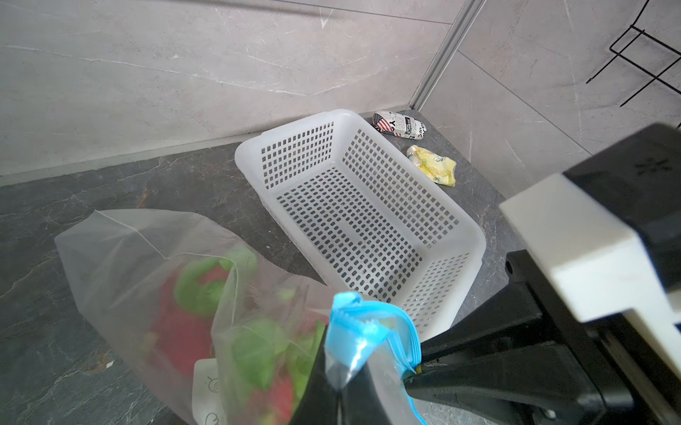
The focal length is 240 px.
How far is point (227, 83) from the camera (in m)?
0.429
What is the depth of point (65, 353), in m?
0.251
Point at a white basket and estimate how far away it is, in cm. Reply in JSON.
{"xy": [386, 238], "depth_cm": 45.0}
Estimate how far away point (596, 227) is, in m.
0.063
